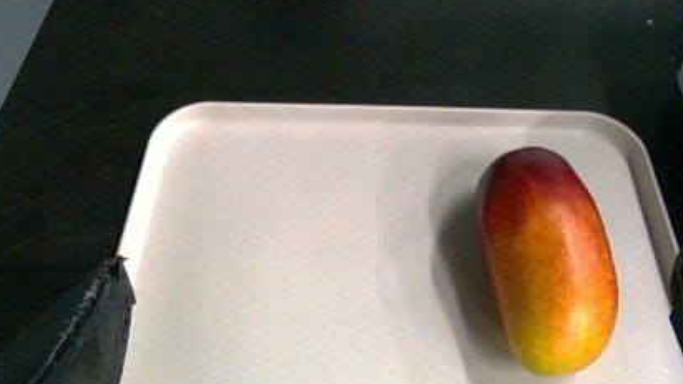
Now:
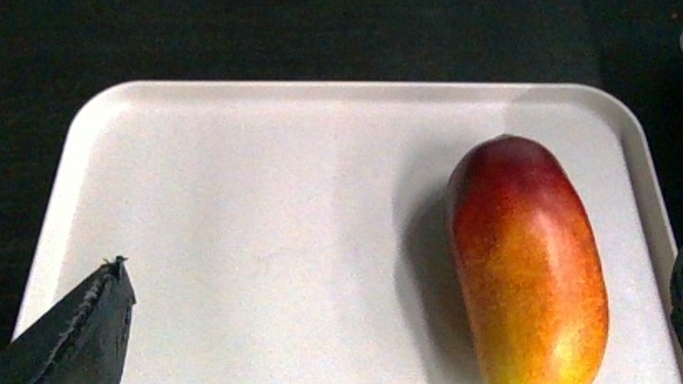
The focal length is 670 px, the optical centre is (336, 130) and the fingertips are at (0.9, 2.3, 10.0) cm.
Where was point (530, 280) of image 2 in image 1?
[550, 255]
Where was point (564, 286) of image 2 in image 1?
[578, 261]
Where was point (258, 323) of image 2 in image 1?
[310, 303]
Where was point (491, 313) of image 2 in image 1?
[516, 284]
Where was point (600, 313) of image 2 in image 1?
[610, 286]
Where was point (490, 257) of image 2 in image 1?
[515, 238]
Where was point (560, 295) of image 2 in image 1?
[576, 268]
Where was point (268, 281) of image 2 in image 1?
[320, 269]
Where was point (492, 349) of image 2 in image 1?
[517, 316]
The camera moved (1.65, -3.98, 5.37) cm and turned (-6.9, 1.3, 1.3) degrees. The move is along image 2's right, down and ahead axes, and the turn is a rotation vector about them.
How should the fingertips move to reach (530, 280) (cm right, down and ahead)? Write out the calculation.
Same point in image 1: (550, 255)
Lens distortion: small
Corrected for the turn = (550, 255) rotated by (6.9, -1.3, -1.3) degrees = (532, 168)
Parallax in y = 168 - 280 = -112 px
Pixels from centre = 168 - 130 = 38 px
Depth = (focal length · move down - pixels from centre · move ahead) / parallax = (670 · (-3.98) - 38 · 5.37) / (-112) = (-2666.6 - 204.06) / (-112) = -2870.66 / (-112) = 25.6 cm
Right of the camera = (x - centre x) · depth / focal length = (530 - 336) · 25.6 / 670 = 7.4 cm
Down from the camera = (y - centre y) · depth / focal length = (280 - 130) · 25.6 / 670 = 5.7 cm
Offset = (right, down, depth) - fingertips = (7.4, 5.7, 25.6) - (0.9, 2.3, 10.0) = (6.5, 3.4, 15.6) cm
If I closed now, would that point be between the fingertips? no
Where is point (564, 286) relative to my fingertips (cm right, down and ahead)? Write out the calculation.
Same point in image 1: (578, 261)
Lens distortion: small
Corrected for the turn = (578, 261) rotated by (6.9, -1.3, -1.3) degrees = (559, 173)
Parallax in y = 173 - 286 = -113 px
Pixels from centre = 173 - 130 = 43 px
Depth = (focal length · move down - pixels from centre · move ahead) / parallax = (670 · (-3.98) - 43 · 5.37) / (-113) = (-2666.6 - 230.91) / (-113) = -2897.51 / (-113) = 25.6 cm
Right of the camera = (x - centre x) · depth / focal length = (564 - 336) · 25.6 / 670 = 8.7 cm
Down from the camera = (y - centre y) · depth / focal length = (286 - 130) · 25.6 / 670 = 6.0 cm
Offset = (right, down, depth) - fingertips = (8.7, 6.0, 25.6) - (0.9, 2.3, 10.0) = (7.8, 3.7, 15.6) cm
If I closed now, would that point be between the fingertips? no
